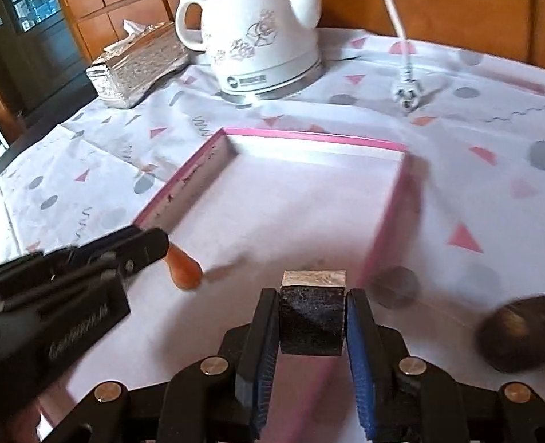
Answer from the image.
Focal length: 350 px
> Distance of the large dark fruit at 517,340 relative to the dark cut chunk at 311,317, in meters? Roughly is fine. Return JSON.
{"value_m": 0.12}
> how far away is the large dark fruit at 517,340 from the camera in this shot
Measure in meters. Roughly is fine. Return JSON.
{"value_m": 0.14}
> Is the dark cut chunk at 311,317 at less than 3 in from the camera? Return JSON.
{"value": false}
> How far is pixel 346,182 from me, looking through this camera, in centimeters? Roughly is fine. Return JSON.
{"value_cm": 28}
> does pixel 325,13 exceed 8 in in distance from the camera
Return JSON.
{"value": true}
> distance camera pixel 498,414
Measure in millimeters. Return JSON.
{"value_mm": 57}
